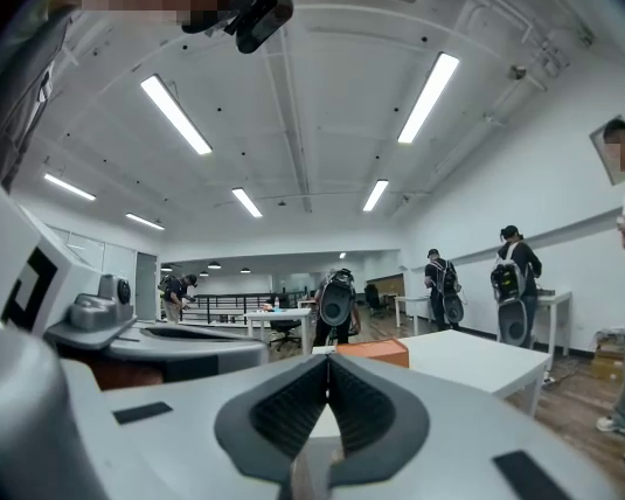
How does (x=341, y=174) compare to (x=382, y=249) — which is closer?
(x=341, y=174)

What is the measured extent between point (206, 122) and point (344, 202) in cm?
353.6

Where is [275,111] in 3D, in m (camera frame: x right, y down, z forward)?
(-0.568, -1.994, 2.223)

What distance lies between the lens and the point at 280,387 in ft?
0.201

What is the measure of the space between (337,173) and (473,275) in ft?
10.754

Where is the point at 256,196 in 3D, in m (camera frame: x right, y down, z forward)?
(-1.358, -1.289, 4.171)

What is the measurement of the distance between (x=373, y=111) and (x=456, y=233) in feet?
8.375

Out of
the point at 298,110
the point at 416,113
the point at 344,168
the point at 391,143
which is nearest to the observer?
the point at 416,113

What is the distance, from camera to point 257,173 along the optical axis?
3.588 meters

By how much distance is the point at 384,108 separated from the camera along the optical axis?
79.40 inches

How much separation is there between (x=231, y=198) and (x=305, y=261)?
269.1cm

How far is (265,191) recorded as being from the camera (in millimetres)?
4149

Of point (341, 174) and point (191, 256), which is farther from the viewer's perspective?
point (191, 256)

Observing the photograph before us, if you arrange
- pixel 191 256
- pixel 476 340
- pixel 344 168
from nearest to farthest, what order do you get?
pixel 476 340, pixel 344 168, pixel 191 256

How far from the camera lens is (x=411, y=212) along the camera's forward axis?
4261 millimetres

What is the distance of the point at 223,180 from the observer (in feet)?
12.099

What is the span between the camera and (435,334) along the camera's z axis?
74.7cm

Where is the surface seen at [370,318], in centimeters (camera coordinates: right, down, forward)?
(175.0, 206.0, 488.6)

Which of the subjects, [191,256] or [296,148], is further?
[191,256]

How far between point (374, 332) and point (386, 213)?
3391 millimetres

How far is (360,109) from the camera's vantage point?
2.107 metres

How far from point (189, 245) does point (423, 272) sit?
6.570 meters

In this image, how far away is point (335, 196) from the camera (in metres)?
4.406
